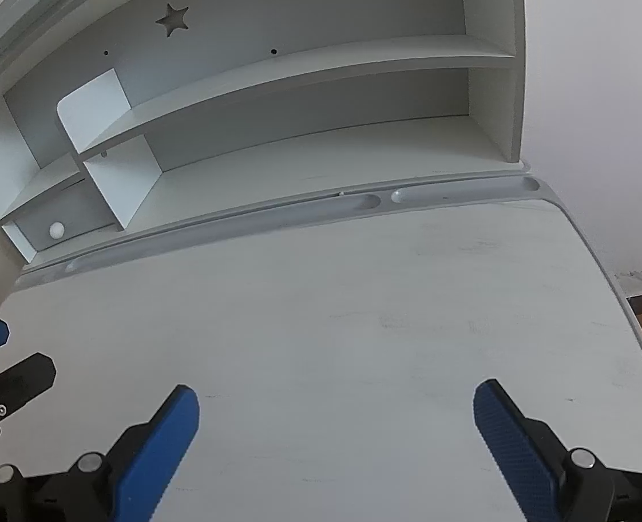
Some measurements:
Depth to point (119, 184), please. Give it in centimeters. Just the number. 40.4
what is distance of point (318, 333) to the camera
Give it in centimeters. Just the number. 23.4
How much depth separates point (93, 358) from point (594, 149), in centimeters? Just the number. 20.3
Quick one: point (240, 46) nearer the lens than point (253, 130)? yes
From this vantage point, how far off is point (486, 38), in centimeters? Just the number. 29.9
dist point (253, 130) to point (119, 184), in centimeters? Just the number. 19.9
